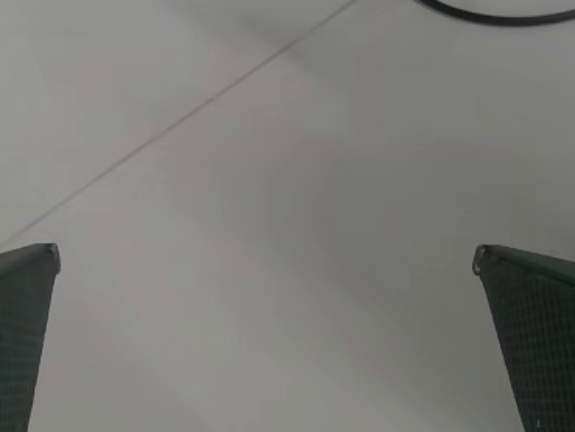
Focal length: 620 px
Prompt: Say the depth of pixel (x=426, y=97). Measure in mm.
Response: Depth: 280 millimetres.

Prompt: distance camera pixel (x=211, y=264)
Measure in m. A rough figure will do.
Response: Maybe 0.25 metres.

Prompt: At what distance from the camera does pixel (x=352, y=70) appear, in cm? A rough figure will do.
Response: The camera is 29 centimetres from pixel (x=352, y=70).

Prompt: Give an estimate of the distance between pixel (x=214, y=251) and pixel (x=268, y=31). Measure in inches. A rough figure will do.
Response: approx 5 inches

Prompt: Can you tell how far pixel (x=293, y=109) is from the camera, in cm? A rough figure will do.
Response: 28 centimetres.

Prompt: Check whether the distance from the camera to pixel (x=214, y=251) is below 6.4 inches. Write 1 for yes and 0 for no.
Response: 0

